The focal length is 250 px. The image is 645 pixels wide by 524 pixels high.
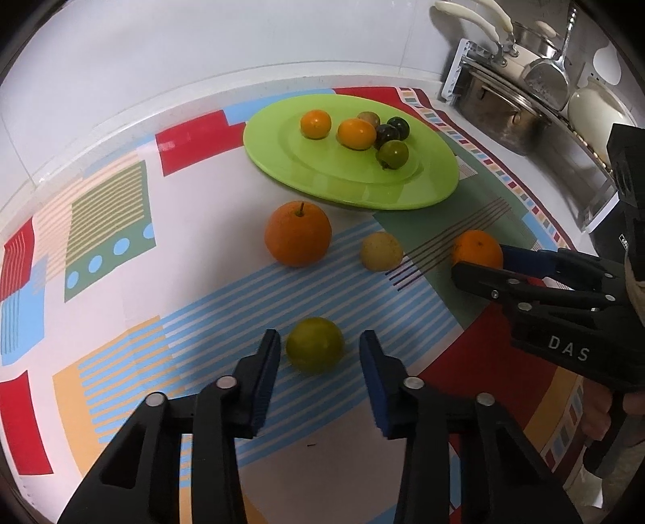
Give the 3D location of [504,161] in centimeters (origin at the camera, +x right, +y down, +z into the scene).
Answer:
(30.1, -18.3, 29.0)

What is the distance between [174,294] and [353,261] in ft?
0.39

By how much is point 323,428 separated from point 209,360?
72mm

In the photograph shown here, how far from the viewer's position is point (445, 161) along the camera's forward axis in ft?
0.70

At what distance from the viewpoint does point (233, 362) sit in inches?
4.86

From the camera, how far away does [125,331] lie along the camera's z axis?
121 millimetres

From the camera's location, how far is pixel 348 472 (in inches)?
3.88

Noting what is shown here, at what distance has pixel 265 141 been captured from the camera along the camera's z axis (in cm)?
19.8

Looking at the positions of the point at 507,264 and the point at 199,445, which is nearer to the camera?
the point at 199,445

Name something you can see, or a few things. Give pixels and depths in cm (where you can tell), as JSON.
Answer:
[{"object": "white kettle", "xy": [597, 113]}, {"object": "steel pot", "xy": [496, 113], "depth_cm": 28.6}, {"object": "yellow-green fruit", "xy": [315, 350], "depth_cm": 11.1}, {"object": "stem", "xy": [300, 211], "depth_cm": 13.3}, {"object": "pale yellow fruit", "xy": [381, 251], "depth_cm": 14.4}]

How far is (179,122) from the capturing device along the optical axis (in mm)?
213

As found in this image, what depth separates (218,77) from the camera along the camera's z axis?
20.7 centimetres

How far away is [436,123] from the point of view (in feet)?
1.00

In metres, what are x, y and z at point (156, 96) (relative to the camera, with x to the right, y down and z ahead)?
(-0.186, -0.201, 0.180)

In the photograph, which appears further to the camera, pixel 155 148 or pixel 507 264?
pixel 155 148

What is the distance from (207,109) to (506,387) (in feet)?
1.28

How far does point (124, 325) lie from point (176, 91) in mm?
255

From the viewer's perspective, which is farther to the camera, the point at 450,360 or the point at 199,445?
the point at 450,360
